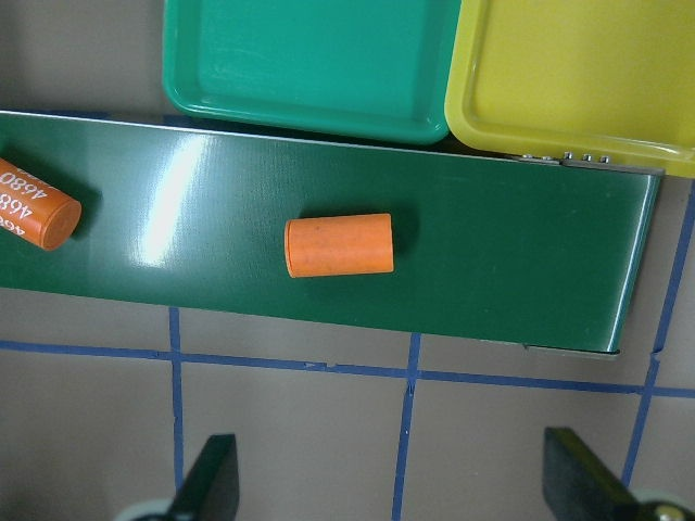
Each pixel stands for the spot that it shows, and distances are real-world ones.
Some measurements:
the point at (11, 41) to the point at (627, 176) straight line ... 53.9 cm
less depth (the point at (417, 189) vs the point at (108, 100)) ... the point at (417, 189)
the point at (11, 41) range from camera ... 45.2 cm
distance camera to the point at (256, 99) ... 45.2 cm
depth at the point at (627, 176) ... 38.6 cm
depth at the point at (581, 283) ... 40.8 cm
